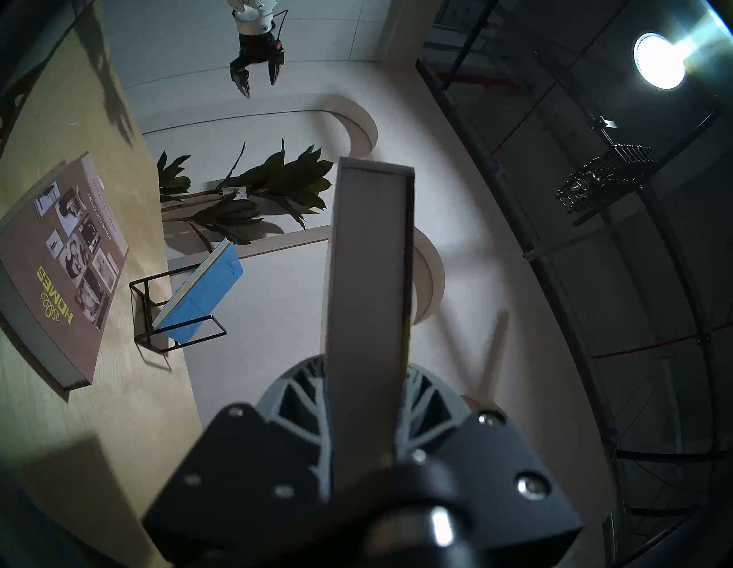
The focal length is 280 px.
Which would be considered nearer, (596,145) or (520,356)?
(520,356)

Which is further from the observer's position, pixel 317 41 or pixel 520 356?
pixel 317 41

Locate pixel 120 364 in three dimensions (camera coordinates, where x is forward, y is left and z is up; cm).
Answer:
(36.4, 36.2, -11.9)

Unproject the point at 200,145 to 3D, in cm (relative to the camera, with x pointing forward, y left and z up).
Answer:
(196.9, 124.5, 107.0)

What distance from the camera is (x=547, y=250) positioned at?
2149 millimetres

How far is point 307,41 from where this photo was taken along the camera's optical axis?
210.6cm

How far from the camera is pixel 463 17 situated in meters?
3.594

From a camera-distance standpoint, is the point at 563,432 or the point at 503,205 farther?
the point at 503,205

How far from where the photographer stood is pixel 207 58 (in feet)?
6.281

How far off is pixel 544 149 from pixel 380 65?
1950mm

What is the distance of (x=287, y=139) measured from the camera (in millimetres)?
2199

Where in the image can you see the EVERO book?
(368, 297)

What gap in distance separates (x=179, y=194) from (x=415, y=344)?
1.655 metres

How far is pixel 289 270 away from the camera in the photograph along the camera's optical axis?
1.851 meters

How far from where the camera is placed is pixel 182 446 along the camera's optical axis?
477 millimetres

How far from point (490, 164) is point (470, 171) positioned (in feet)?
0.645

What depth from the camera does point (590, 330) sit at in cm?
308.8

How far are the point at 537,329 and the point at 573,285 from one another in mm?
1566
